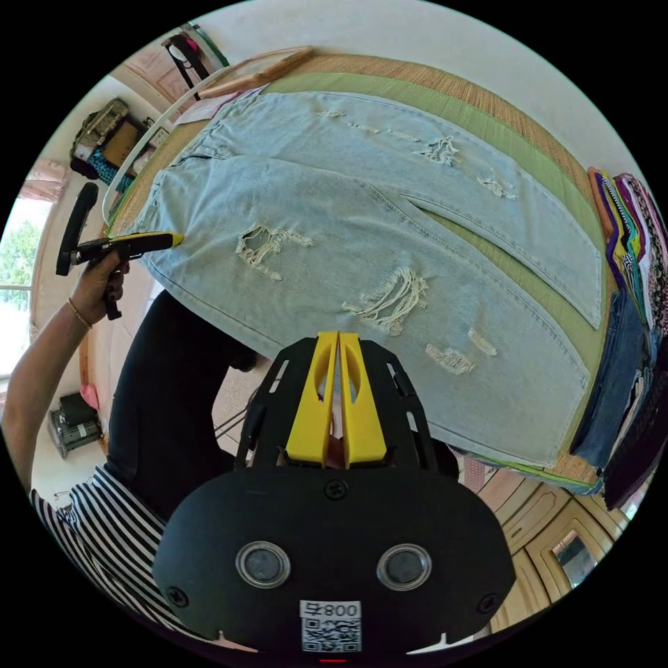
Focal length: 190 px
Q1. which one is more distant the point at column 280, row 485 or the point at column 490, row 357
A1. point at column 490, row 357

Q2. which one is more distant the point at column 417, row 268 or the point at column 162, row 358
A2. point at column 162, row 358

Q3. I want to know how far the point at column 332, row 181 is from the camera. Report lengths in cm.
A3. 19.9

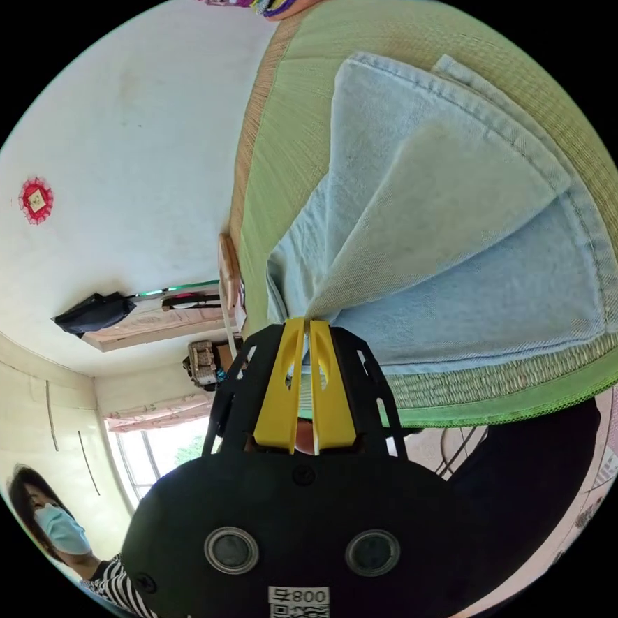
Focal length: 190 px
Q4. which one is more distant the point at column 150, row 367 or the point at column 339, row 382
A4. point at column 150, row 367

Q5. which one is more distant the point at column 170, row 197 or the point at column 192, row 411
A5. point at column 192, row 411

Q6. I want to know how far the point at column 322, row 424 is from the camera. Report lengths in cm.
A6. 6.1

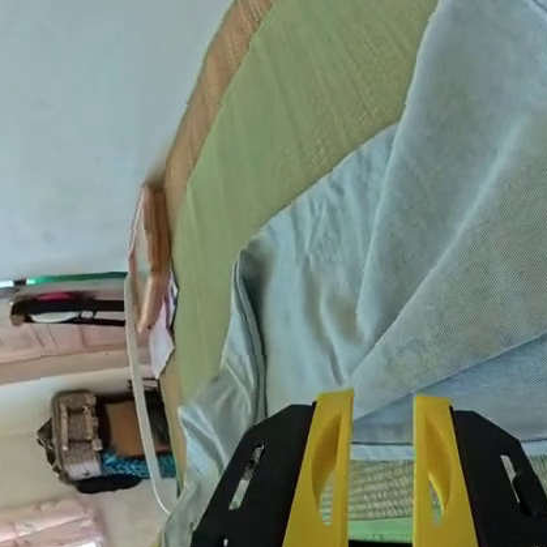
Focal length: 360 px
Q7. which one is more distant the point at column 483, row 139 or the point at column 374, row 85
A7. point at column 374, row 85

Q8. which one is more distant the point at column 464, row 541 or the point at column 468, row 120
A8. point at column 468, row 120

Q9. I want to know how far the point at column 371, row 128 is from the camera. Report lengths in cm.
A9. 23.8

